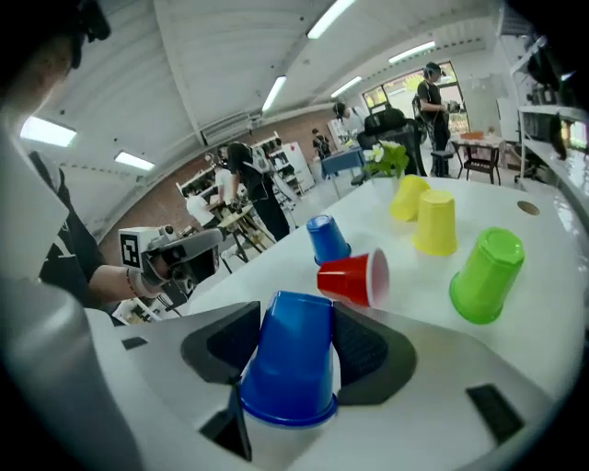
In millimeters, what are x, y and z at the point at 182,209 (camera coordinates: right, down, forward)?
(-3251, -757, 3337)

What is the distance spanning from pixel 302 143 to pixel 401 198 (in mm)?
4908

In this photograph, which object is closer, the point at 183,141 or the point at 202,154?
the point at 183,141

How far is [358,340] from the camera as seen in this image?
0.065m

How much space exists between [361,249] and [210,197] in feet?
12.839

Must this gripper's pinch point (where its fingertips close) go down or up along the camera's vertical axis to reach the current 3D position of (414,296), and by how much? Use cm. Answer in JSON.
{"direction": "down", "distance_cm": 2.1}

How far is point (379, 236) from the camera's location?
0.791ft

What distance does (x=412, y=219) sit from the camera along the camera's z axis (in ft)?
0.753

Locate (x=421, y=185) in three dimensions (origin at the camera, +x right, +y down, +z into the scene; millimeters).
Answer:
(242, -97, 206)

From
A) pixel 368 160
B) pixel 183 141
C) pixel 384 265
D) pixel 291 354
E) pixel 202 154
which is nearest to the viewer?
pixel 291 354

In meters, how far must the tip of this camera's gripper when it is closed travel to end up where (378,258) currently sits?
0.105

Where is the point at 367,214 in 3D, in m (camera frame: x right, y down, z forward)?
(0.177, -0.051, 0.319)

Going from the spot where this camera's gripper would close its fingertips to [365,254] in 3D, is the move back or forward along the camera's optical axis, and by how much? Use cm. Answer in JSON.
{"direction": "forward", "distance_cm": 3.5}

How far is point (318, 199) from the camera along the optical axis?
10.050 ft

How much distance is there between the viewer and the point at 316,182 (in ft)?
14.331

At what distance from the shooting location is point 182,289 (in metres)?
0.190

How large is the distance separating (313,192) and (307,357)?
154.11 inches

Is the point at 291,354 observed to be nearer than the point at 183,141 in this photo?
Yes

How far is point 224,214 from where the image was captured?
3.411m

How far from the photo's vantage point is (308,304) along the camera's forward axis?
9.1 cm

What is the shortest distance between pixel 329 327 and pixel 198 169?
184.14 inches

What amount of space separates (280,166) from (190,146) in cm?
269.5

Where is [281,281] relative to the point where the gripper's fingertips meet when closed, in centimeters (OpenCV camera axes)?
(-2.2, 3.8, 16.2)

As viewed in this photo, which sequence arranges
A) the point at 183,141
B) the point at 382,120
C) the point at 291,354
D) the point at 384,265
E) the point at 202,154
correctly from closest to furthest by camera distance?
the point at 291,354, the point at 384,265, the point at 382,120, the point at 183,141, the point at 202,154

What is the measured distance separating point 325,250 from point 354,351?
16.9 cm

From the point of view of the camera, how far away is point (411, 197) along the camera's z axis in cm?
21.2

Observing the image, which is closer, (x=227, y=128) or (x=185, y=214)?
(x=227, y=128)
